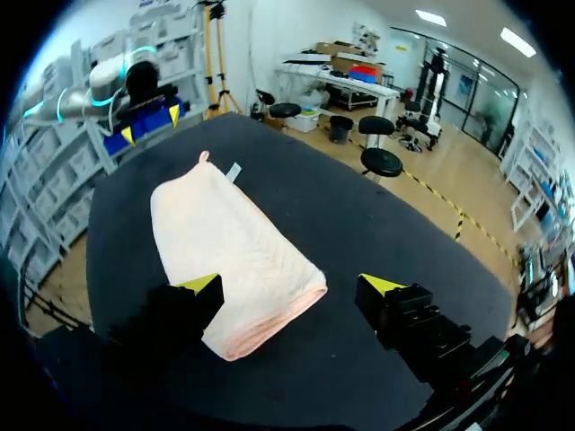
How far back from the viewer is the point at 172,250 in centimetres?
27.9

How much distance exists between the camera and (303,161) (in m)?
0.455

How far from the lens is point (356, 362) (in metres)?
0.174

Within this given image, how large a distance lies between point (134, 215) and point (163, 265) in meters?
0.214

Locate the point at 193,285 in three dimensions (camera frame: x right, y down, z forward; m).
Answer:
(-0.050, 0.037, 0.082)

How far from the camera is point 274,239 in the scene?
28.8cm

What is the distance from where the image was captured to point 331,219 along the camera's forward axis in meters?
0.333

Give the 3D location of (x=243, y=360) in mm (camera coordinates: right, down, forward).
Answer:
(-61, 188, 182)

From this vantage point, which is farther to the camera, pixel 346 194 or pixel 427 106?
pixel 427 106

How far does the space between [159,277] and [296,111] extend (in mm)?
1585

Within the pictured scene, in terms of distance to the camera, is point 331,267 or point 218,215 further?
point 218,215

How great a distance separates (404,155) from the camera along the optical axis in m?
1.757

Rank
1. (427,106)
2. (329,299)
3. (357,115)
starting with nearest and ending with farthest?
1. (329,299)
2. (427,106)
3. (357,115)

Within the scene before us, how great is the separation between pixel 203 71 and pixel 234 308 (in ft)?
6.551

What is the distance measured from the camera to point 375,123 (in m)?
1.045

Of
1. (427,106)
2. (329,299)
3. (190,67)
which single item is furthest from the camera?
(427,106)

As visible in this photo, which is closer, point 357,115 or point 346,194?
point 346,194

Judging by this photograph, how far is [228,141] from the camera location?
0.541 meters

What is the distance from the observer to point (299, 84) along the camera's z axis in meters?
2.076

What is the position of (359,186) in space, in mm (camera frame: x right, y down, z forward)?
(147, -59, 390)

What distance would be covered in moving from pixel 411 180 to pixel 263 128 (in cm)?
148.1

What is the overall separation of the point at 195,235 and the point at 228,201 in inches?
3.65

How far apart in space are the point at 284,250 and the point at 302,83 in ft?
8.306
